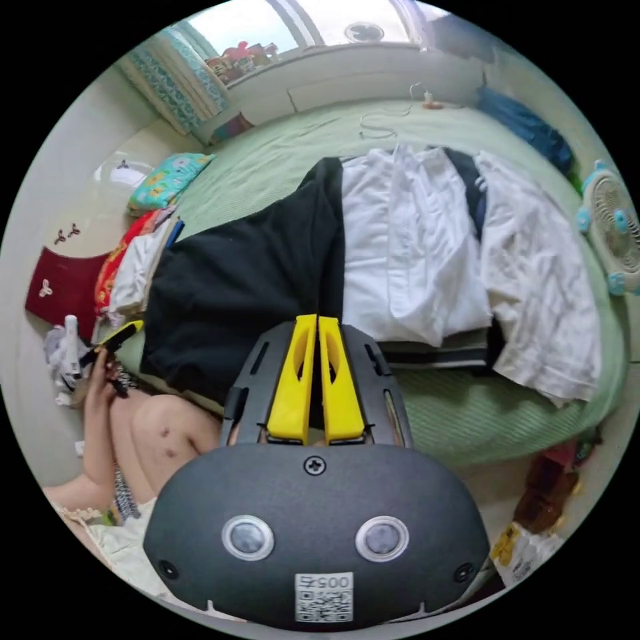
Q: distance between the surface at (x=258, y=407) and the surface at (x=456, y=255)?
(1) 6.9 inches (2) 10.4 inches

(1) 6.9 inches

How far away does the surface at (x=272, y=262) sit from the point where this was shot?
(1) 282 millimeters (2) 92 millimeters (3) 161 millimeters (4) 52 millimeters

(1) 282 millimeters

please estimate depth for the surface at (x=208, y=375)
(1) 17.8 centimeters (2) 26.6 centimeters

(2) 26.6 centimeters

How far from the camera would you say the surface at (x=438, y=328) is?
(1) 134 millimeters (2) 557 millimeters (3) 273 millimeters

(1) 134 millimeters

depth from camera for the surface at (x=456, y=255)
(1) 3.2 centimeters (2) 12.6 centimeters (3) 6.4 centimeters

(2) 12.6 centimeters

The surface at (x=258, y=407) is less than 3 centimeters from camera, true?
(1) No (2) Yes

(1) No

